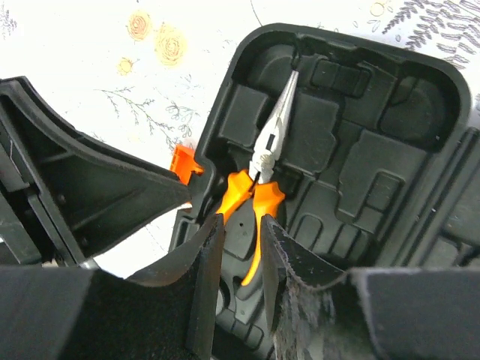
[request] Of the two upright gridlines in a rule-of-thirds overlay, which one, left or right, is closer to the black case at (377, 174)?
[reply] right
[request] Should the camera pan left to bring the black case at (377, 174) to the centre of the shot?
[reply] no
[request] Would moving the gripper right in the camera's view bring it closer to the orange latch at (184, 165)?
[reply] no
